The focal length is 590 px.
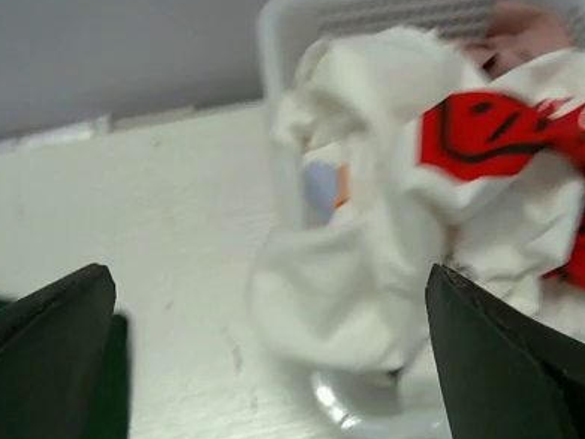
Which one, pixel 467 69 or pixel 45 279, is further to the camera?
pixel 45 279

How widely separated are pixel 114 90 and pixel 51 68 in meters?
0.058

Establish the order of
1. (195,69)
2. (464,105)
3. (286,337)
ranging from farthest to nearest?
(195,69) > (286,337) > (464,105)

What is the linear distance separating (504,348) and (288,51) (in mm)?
385

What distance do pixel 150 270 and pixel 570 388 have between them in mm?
431

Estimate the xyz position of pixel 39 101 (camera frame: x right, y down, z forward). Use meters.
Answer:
(-0.228, -0.107, 0.525)

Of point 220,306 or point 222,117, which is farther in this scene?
point 222,117

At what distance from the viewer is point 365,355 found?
317 millimetres

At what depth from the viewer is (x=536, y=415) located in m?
0.085

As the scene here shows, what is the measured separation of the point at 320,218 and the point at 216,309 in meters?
0.144

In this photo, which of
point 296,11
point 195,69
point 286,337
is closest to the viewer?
point 286,337

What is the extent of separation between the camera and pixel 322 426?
1.364ft

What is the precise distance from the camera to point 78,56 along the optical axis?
487mm

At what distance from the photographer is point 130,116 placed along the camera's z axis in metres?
0.565

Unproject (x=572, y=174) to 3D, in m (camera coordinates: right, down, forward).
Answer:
(0.145, -0.023, 0.303)

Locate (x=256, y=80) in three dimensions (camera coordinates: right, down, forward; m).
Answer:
(-0.034, -0.131, 0.550)

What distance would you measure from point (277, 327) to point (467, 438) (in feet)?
0.713

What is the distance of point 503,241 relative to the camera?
0.316 m

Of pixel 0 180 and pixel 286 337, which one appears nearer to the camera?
pixel 286 337

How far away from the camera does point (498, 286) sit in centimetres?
33.0

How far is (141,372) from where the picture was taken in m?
0.442

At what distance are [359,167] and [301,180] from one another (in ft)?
0.186

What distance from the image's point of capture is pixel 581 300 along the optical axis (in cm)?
35.1
